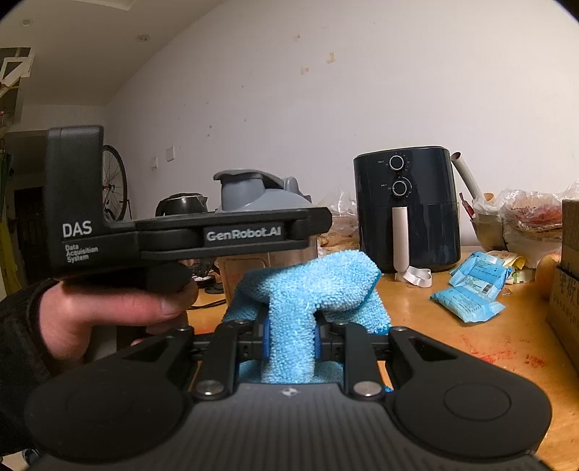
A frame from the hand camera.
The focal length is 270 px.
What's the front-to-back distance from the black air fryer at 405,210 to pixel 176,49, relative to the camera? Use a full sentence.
Taking the black air fryer at 405,210 as the reference, pixel 176,49 is farther away by 99.7 centimeters.
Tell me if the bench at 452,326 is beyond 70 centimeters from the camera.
No.
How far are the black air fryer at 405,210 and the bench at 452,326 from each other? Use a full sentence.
As the crow flies, the black air fryer at 405,210 to the bench at 452,326 is 27.3 centimeters.
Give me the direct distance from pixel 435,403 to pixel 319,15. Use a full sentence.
The 3D distance between pixel 435,403 and pixel 319,15 comes to 147.9 centimeters.
